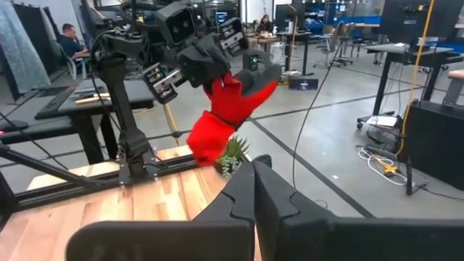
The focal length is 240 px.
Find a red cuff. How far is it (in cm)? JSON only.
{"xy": [212, 133], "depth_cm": 35.6}
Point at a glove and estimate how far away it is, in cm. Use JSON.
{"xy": [237, 93], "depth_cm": 32.9}
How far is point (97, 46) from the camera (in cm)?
61.2
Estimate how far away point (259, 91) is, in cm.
32.6
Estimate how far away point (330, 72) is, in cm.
563.3
